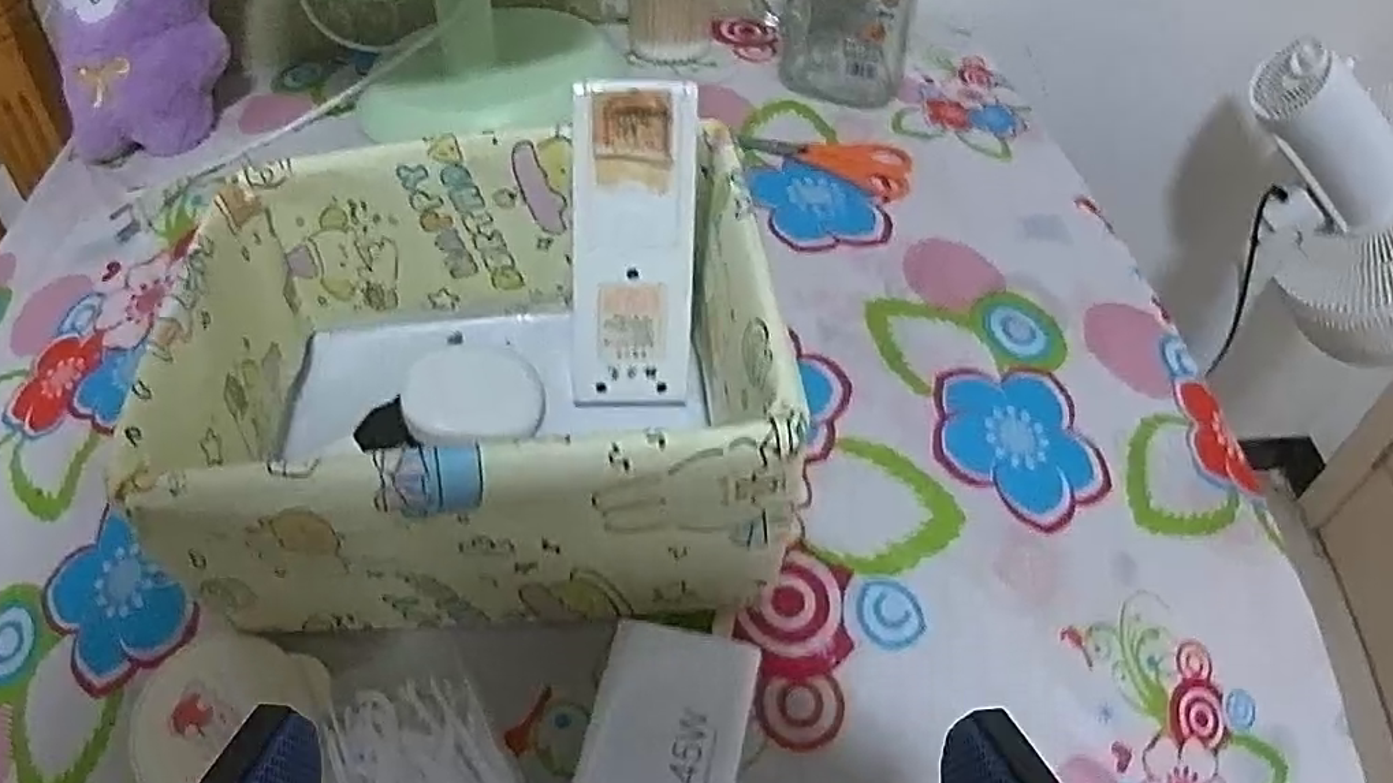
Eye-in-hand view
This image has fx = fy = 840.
If this picture were projected onto a translucent screen, which side would the purple plush be on for someone watching from behind it: left or right?
1) left
2) right
Answer: 2
If you were moving the purple plush instead, would you move it left or right, as the camera sees it, to put it dead centre?
1) right
2) left
Answer: 1
On which side should I place a label so it stays clear of the white round case @ (476, 396), left or right?
1) left
2) right
Answer: 2
